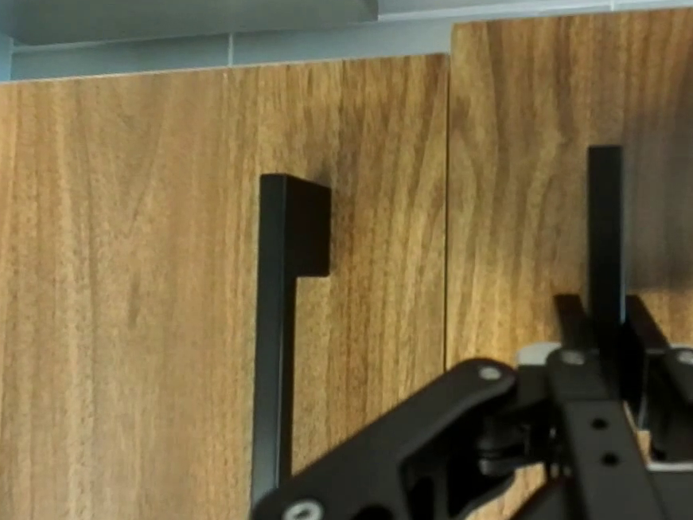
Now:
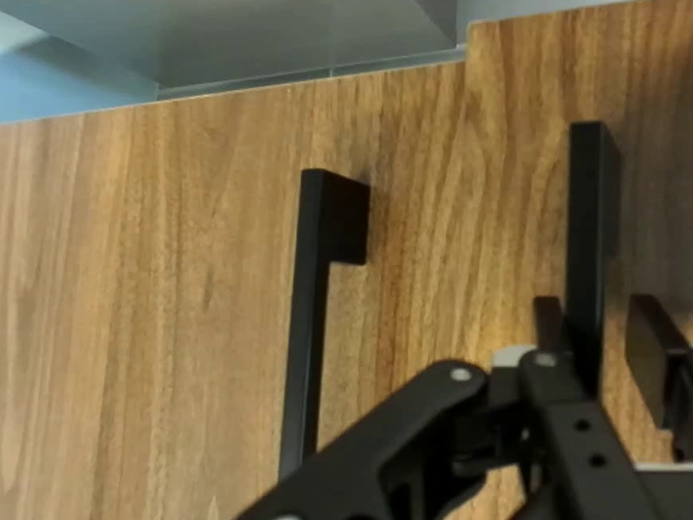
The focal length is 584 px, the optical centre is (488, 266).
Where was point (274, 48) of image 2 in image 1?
[164, 5]
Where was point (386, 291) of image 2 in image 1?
[354, 304]
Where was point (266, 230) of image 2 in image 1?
[208, 236]
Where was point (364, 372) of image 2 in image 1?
[333, 393]
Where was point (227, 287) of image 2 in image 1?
[160, 302]
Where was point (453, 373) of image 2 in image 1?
on the gripper
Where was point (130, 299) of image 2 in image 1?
[28, 315]
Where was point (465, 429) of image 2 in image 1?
on the gripper
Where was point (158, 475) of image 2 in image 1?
out of view
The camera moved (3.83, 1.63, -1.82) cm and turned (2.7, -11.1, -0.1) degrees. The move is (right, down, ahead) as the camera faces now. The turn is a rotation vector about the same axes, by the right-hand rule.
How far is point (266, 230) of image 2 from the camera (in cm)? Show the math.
In image 1: (208, 236)
Lens distortion: small
Without the rotation = (208, 236) rotated by (-2.7, 11.1, 0.1) degrees = (337, 264)
Shift in x = 337 - 266 = 71 px
Pixels from centre = 337 - 488 = -151 px
Depth = (focal length · move right - pixels from centre · move ahead) / shift = (584 · 3.83 - (-151) · (-1.82)) / 71 = (2236.72 - 274.82) / 71 = 1961.9 / 71 = 27.6 cm
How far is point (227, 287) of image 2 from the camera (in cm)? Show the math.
In image 1: (160, 302)
Lens distortion: small
Without the rotation = (160, 302) rotated by (-2.7, 11.1, 0.1) degrees = (295, 325)
Shift in x = 295 - 227 = 68 px
Pixels from centre = 295 - 488 = -193 px
Depth = (focal length · move right - pixels from centre · move ahead) / shift = (584 · 3.83 - (-193) · (-1.82)) / 68 = (2236.72 - 351.26) / 68 = 1885.46 / 68 = 27.7 cm
